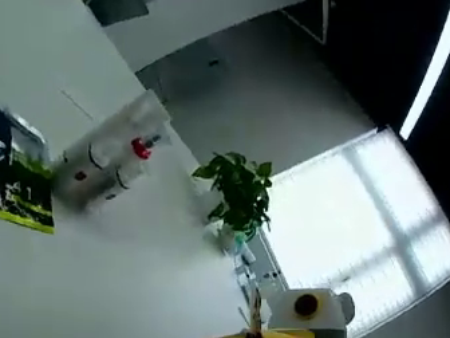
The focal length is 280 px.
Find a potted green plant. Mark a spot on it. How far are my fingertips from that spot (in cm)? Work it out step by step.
Where the fingertips would meet: pixel (244, 313), depth ≈ 12.4 cm
Potted green plant: pixel (243, 183), depth ≈ 120.2 cm
Ahead = object depth − fingertip depth = 120.2 − 12.4 = 107.8 cm
Right of the fingertips ≈ -2.8 cm
Down from the fingertips ≈ -13.9 cm
Straight-line distance = √(ahead² + right² + down²) = √(107.8² + (-2.8)² + (-13.9)²) = 108.7 cm
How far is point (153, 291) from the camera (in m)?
0.485
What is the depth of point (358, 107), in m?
2.894
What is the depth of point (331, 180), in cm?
273.8
